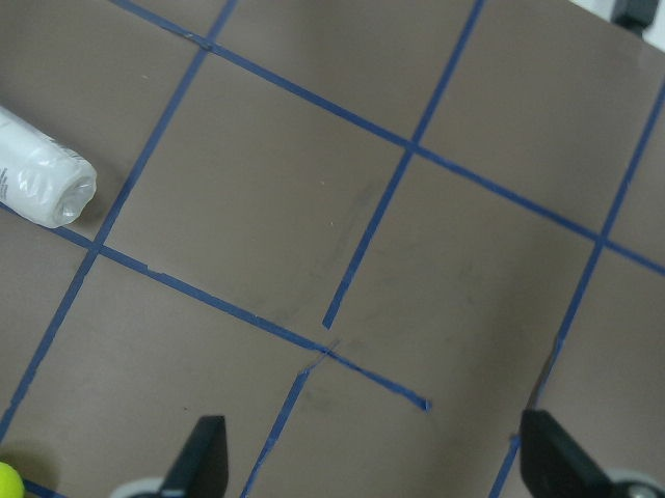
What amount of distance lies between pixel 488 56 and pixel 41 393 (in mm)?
584

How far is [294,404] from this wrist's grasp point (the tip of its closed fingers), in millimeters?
354

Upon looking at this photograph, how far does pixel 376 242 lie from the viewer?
510 mm

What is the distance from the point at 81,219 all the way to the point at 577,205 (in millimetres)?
525

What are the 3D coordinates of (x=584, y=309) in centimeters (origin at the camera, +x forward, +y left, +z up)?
(52.6, -27.3, -6.4)

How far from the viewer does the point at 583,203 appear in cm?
53.1

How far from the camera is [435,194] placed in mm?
518

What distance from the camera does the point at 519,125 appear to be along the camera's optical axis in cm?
52.9

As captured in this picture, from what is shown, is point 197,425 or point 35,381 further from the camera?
point 35,381

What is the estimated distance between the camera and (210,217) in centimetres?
49.7

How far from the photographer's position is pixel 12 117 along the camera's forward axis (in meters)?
0.437

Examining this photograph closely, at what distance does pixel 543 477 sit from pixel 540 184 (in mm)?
454

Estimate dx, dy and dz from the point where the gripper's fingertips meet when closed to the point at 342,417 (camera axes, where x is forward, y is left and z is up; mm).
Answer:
(339, 3, -115)

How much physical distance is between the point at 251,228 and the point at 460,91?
10.63 inches

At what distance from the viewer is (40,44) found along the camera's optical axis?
49.0cm

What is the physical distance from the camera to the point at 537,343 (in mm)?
520

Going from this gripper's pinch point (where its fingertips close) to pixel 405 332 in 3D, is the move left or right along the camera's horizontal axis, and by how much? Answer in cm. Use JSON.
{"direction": "right", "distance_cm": 6.3}

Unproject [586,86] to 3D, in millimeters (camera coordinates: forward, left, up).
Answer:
(537, -282, 184)

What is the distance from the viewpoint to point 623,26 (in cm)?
54.4

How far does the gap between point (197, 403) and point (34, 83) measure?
0.365 metres

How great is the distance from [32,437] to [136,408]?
0.103 m

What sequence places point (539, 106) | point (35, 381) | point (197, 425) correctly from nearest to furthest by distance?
1. point (197, 425)
2. point (35, 381)
3. point (539, 106)

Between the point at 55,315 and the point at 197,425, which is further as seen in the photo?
the point at 55,315

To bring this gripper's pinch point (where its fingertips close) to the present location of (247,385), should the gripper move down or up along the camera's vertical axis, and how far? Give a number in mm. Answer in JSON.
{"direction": "down", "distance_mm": 80}

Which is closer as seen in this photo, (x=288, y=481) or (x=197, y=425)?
(x=197, y=425)

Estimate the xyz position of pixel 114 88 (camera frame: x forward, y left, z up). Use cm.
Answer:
(49.5, 22.5, 16.7)

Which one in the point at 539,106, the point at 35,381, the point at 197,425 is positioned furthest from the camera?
the point at 539,106
